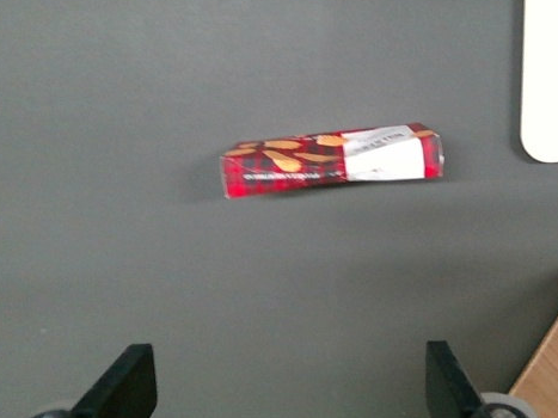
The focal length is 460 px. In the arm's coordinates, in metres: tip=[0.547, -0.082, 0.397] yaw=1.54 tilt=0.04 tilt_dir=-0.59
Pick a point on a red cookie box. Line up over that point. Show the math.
Red cookie box: pixel (335, 159)
Spot straight below the gripper: (316, 175)
Offset right in the image ≈ 0.021 m
Offset up in the image ≈ 0.030 m
Image right, in the arm's axes = (cos(yaw), sin(yaw)) = (cos(1.54), sin(1.54)) = (0.031, 1.000)
Image up, in the arm's axes = (-sin(yaw), cos(yaw)) = (-1.000, 0.031)
Move = offset right · image right + offset up · image up = 0.021 · (0.031, 1.000) + 0.030 · (-1.000, 0.031) = (-0.029, 0.022) m
Goal = tip + move = (0.547, -0.082) + (-0.029, 0.022) = (0.518, -0.060) m
Length of the move = √((-0.029)² + 0.022²) = 0.036 m
Lined up to begin with (within 0.02 m)? 0.036 ≥ 0.02, so no
